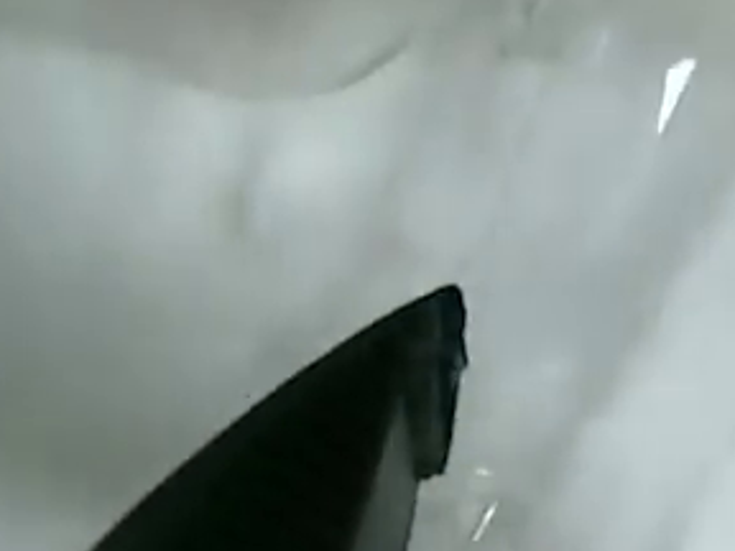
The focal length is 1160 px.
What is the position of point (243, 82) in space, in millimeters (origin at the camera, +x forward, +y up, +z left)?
(159, 26, 17)

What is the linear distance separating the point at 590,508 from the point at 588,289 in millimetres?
46

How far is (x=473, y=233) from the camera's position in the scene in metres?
0.166

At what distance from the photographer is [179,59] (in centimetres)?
15.9

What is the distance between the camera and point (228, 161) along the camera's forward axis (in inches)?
6.57

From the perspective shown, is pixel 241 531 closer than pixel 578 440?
Yes

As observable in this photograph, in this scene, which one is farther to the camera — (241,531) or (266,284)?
(266,284)

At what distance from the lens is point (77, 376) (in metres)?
0.195

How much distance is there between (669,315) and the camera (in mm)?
168

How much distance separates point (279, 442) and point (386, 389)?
0.014 meters

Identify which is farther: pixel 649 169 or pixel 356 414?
pixel 649 169

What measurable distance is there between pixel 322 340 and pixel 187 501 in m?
0.080

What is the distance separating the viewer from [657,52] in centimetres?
14.6

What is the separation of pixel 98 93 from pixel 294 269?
0.037m

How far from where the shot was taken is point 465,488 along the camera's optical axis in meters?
0.195

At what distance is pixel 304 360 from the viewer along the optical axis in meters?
0.185

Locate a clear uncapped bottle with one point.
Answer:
(664,190)

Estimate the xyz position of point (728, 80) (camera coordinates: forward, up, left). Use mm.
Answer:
(146, 25, -47)
